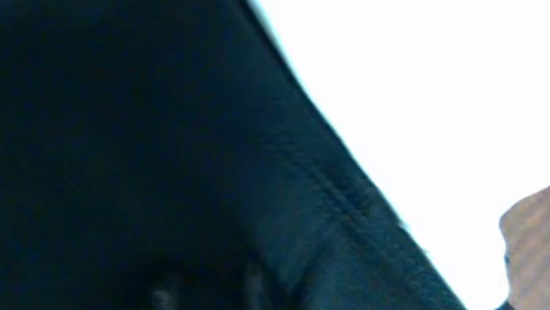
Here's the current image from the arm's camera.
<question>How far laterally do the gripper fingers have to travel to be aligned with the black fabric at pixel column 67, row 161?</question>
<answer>left by 31 millimeters</answer>
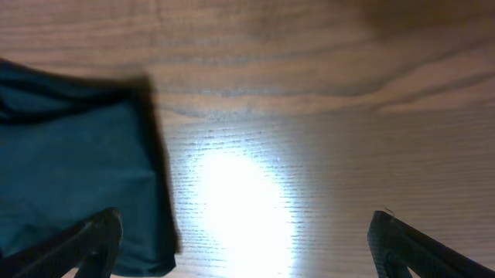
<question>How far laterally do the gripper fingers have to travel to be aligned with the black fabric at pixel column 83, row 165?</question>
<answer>left by 158 millimeters</answer>
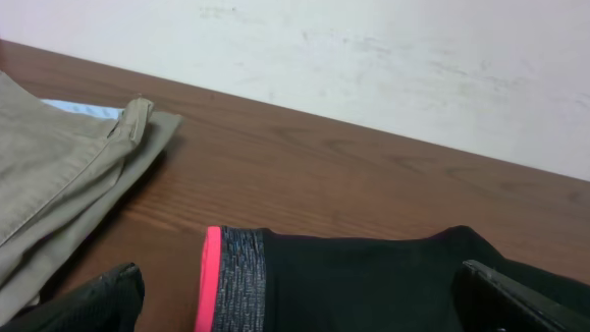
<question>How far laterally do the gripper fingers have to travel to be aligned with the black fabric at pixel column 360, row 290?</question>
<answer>right by 54 millimeters</answer>
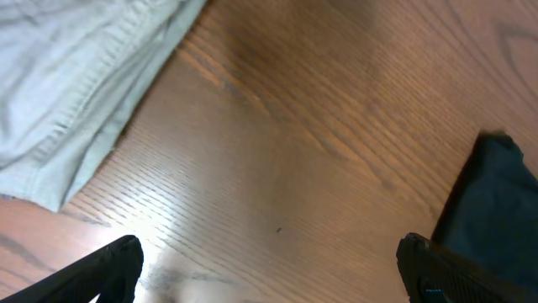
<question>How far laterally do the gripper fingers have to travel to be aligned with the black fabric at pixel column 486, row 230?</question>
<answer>right by 287 millimeters</answer>
